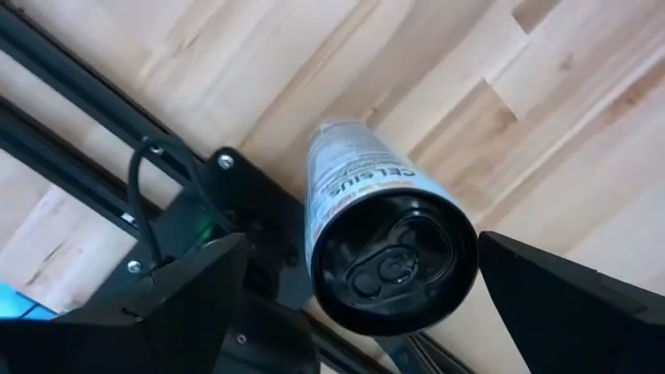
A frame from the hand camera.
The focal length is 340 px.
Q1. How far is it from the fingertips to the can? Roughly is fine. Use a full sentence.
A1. Distance from the claw tips to the can is estimated at 8 mm.

